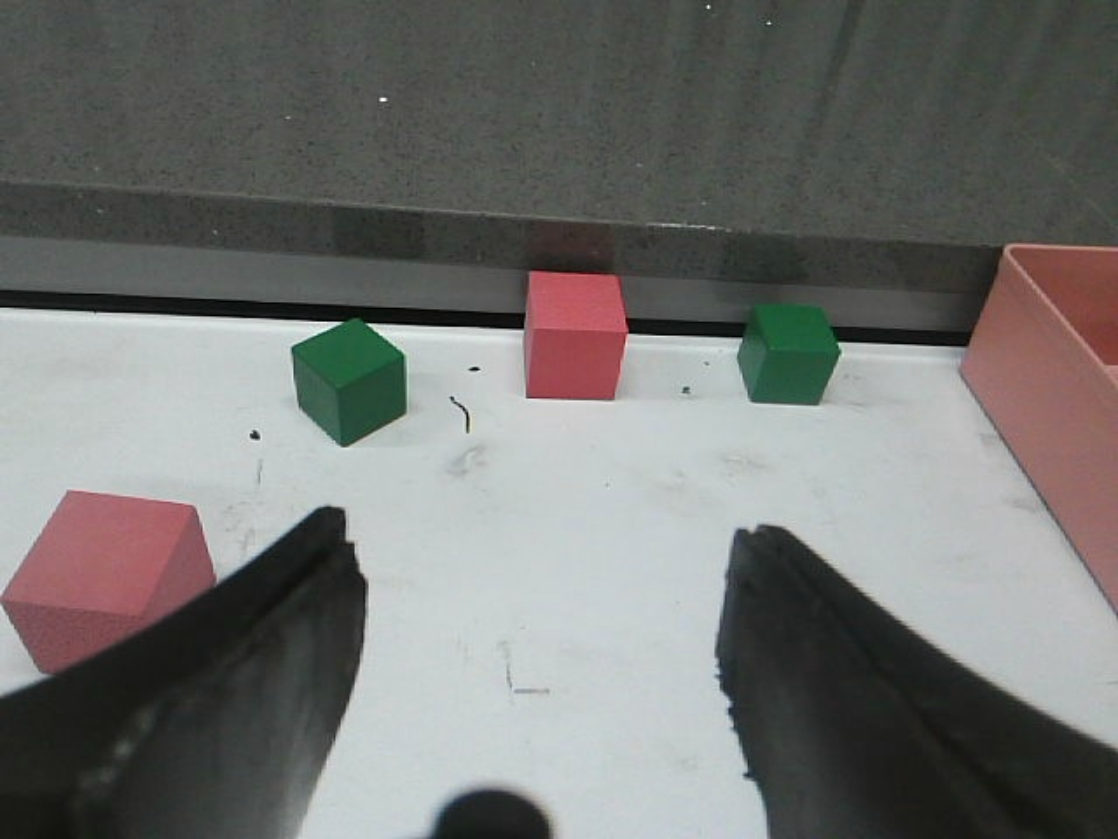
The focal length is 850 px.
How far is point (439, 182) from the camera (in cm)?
57.0
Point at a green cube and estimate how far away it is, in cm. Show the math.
Pixel: (351, 374)
Edge pixels: (301, 405), (403, 354)
Apparent size = √((403 - 301)² + (405 - 354)²) = 114 px
True size ≈ 7.1 cm
Depth = focal length · true size / apparent size = 850 · 7.1 / 114 = 52.9 cm
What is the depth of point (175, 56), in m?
0.666
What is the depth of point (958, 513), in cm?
52.8
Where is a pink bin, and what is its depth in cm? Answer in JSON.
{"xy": [1042, 357], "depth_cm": 53.4}
